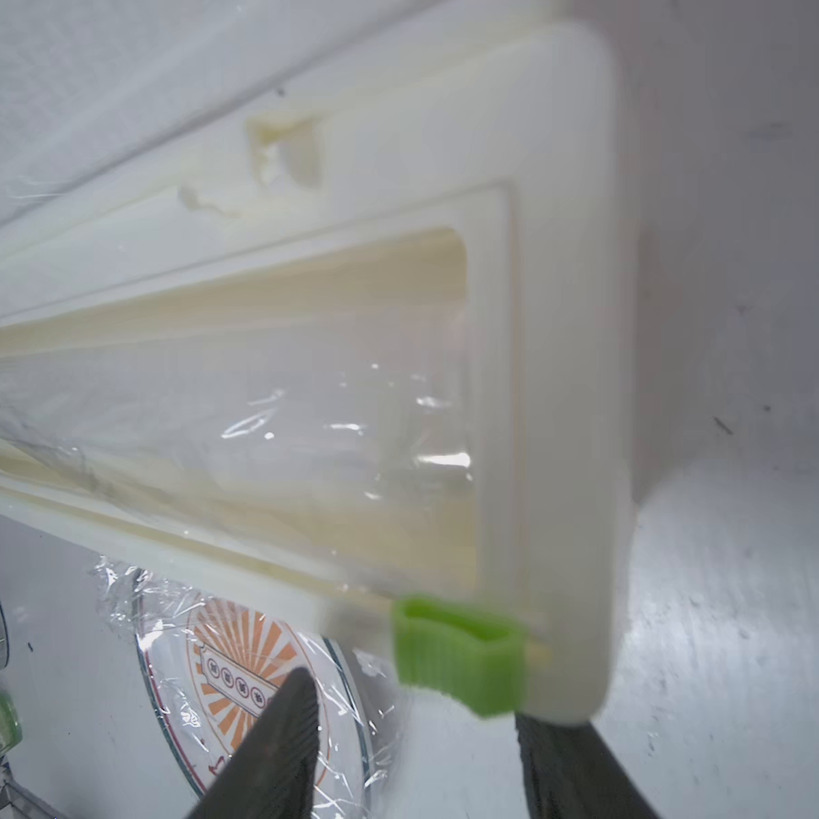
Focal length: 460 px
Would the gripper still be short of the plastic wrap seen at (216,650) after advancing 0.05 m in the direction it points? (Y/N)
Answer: Y
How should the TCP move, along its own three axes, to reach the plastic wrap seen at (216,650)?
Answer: left by 0.087 m, down by 0.131 m, forward by 0.109 m
